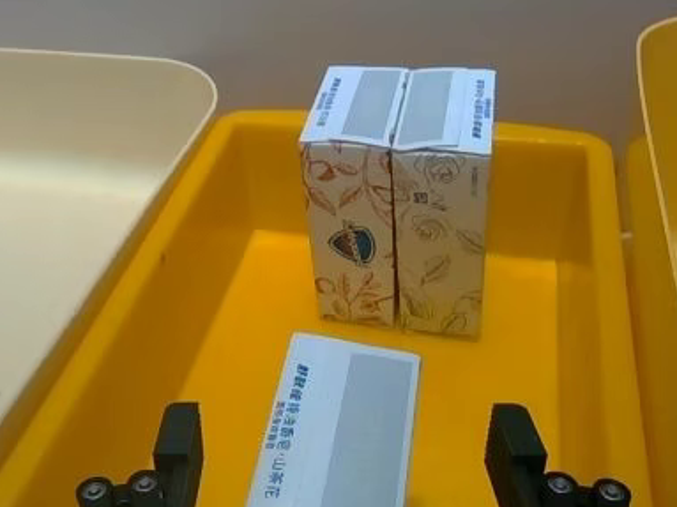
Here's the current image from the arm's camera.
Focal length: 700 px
Prompt: Which object, the small whitish carton at (444, 136) or the deep yellow bin at (204, 308), has more distance to the camera?
Response: That's the deep yellow bin.

Prompt: Tell me if the small whitish carton at (444, 136) would slide into a 0.01 m opening without touching the sides. True or false?
Response: false

Prompt: Length of the small whitish carton at (444, 136) (longest side)? (Unit: m)
Response: Somewhere around 0.111 m.

